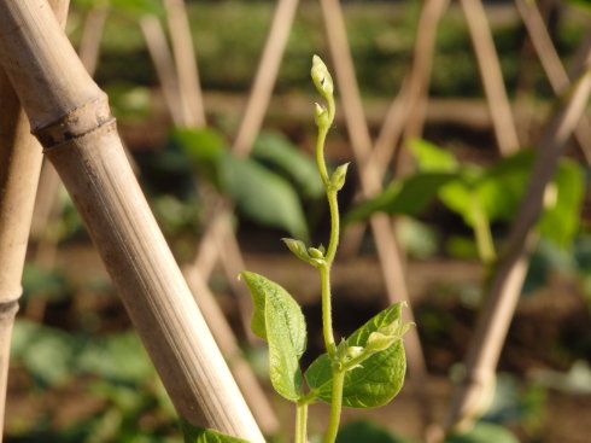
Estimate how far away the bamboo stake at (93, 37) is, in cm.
225.5
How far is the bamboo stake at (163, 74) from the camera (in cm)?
204.3
